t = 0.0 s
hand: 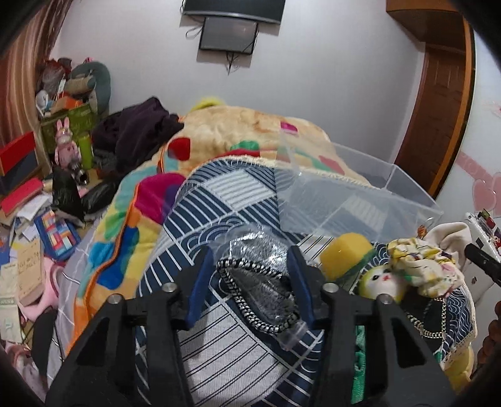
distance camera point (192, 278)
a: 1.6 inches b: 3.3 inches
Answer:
b
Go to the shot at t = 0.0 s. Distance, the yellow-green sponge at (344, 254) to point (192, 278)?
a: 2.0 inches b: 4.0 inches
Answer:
b
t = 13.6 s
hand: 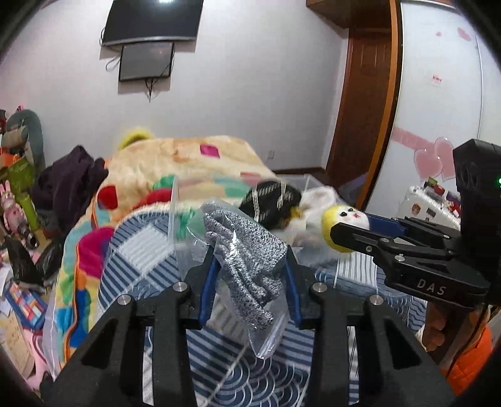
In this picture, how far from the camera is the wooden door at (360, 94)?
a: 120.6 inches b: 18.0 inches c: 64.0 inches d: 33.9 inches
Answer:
c
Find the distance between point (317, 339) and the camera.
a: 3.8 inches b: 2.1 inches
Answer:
b
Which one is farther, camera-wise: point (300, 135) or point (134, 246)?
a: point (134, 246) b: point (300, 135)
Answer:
b
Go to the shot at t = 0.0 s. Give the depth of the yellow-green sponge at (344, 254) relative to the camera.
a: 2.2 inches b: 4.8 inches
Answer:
b
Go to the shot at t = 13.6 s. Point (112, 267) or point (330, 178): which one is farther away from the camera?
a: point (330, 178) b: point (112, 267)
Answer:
a
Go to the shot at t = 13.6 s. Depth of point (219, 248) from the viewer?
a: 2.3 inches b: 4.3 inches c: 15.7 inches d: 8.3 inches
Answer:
b
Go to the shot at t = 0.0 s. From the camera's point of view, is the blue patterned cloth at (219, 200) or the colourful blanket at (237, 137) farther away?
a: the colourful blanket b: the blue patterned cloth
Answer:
a
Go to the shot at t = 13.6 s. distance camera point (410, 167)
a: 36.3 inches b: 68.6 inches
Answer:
a
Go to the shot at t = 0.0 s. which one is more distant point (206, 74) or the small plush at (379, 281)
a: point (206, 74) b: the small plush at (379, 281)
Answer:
a
